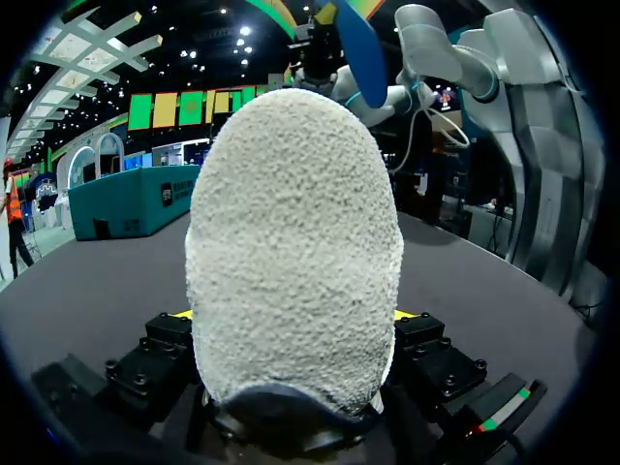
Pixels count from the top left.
point (294, 108) z-depth: 2.0 inches
nearer item, point (199, 104) vs point (135, 256): point (135, 256)
nearest pick (point (155, 267), point (284, 265)): point (284, 265)
dist point (155, 267) to point (177, 113): 208.9 inches
